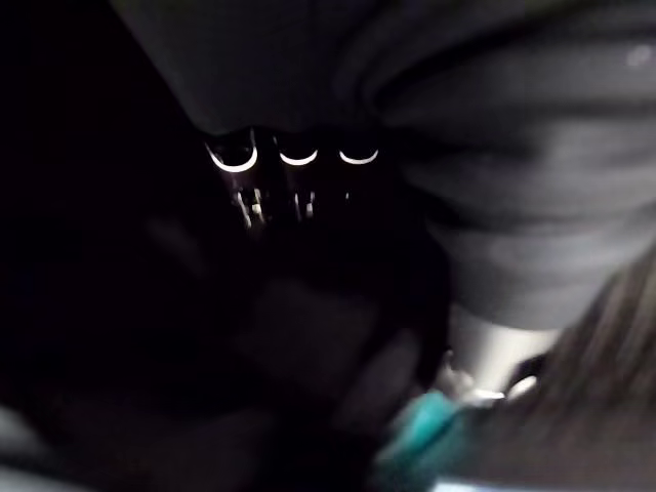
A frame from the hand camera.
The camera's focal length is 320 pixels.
What distance separates the surface at x=448, y=456 from the camera? Report lengths in centimetres. Answer in a sentence.
=> It's about 9.0 cm away.
How far away does the surface at x=533, y=267 sit from the point where this was shot? Report lengths in centimetres. Answer in a sentence.
=> It's 7.9 cm away.
distance camera the surface at x=342, y=18
Report lengths in centimetres. Tell me briefly.
=> About 6.7 cm from the camera.
please estimate depth for the surface at x=562, y=203
Report lengths in centimetres. Answer in a sentence.
=> The surface at x=562, y=203 sits about 6.3 cm away.
Figure out whether the surface at x=444, y=187 or the surface at x=566, y=417 is nearer the camera. Answer in a sentence.
=> The closer one is the surface at x=444, y=187.
